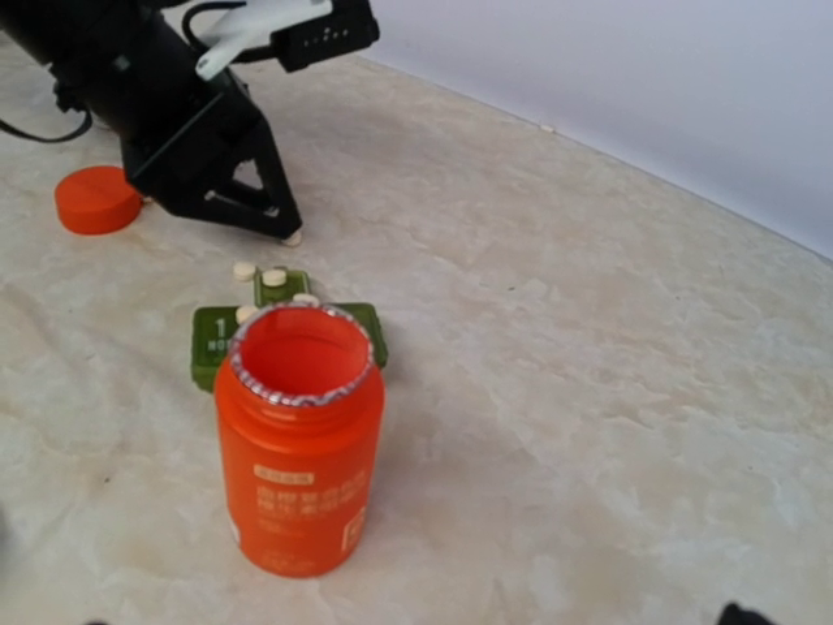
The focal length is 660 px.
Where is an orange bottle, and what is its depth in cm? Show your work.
Location: (310, 367)
Endpoints: (220, 440), (376, 440)
Span in pixels = 376 - 220 = 156 px
Physical span ≈ 4.8 cm
Depth = focal length * physical span / span in pixels = 660 * 4.8 / 156 = 20.3 cm
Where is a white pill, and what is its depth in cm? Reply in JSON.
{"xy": [276, 276], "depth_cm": 34.8}
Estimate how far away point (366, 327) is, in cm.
31.5
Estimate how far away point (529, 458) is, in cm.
30.1
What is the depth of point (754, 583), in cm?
26.4
